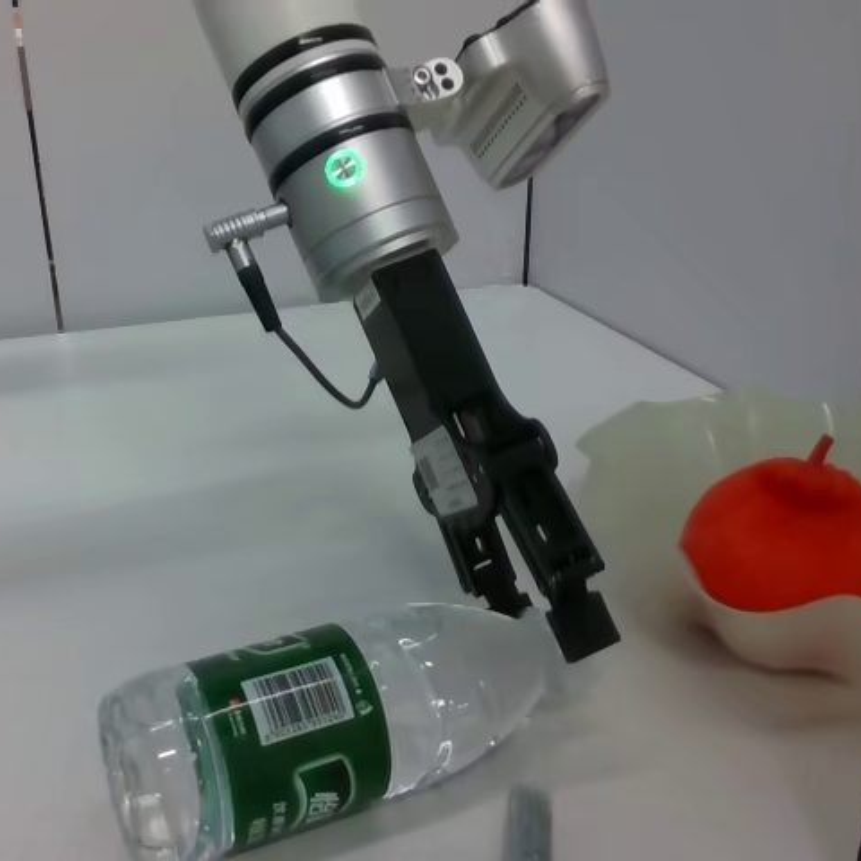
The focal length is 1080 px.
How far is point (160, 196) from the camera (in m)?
0.853
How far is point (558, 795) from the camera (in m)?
0.378
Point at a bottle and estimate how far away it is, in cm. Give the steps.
Location: (241, 748)
Opposite edges: (309, 631), (358, 809)
Span in the image = √((358 − 309)² + (809 − 631)²) = 185 px
Real span ≈ 5.7 cm
Distance = focal length × real span / span in the image = 1080 × 5.7 / 185 = 33.3 cm
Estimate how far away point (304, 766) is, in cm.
32.9
